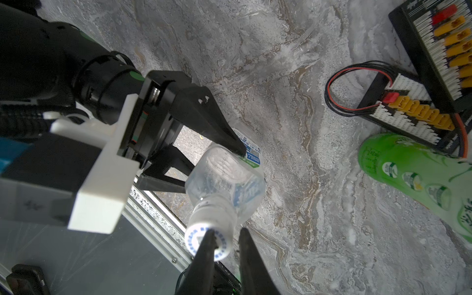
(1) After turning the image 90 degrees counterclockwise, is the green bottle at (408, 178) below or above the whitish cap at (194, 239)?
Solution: Above
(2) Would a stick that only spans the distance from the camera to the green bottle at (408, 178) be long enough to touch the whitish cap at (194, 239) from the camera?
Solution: Yes
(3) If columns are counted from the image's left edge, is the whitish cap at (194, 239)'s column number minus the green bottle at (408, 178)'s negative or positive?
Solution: Negative
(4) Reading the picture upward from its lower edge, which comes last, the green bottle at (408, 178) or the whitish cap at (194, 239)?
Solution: The green bottle
